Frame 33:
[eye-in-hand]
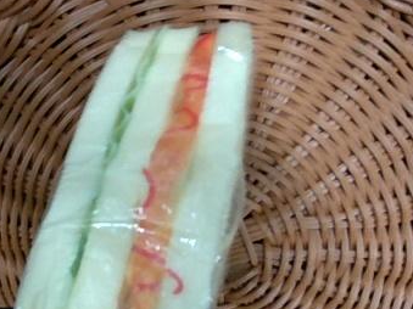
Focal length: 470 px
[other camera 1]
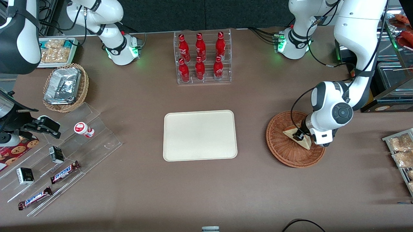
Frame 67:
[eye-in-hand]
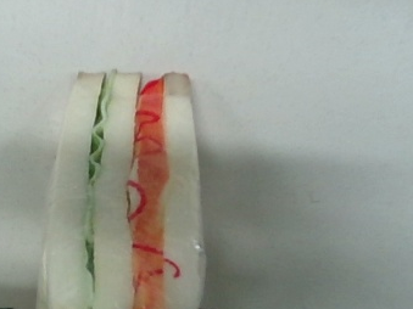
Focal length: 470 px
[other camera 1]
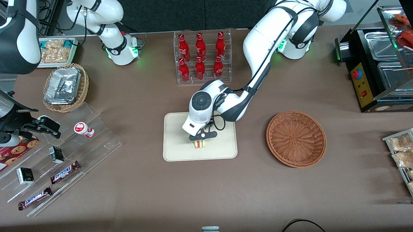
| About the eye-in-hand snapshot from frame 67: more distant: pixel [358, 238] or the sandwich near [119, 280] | pixel [358, 238] |
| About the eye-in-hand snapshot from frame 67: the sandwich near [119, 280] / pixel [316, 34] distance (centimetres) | 14 |
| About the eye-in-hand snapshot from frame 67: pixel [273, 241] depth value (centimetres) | 22 |
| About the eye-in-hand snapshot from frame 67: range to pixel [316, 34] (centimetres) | 21 |
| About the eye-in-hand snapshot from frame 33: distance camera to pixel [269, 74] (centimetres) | 19 |
